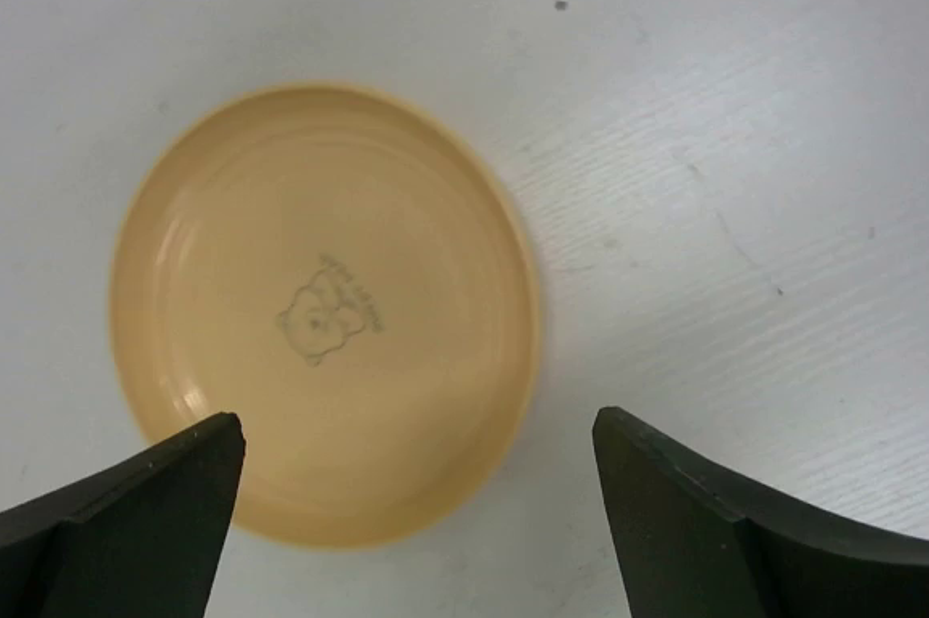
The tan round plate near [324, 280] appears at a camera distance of 0.28 metres.
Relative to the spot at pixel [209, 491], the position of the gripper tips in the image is higher.
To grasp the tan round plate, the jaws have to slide left.
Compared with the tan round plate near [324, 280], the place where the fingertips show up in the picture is lower.
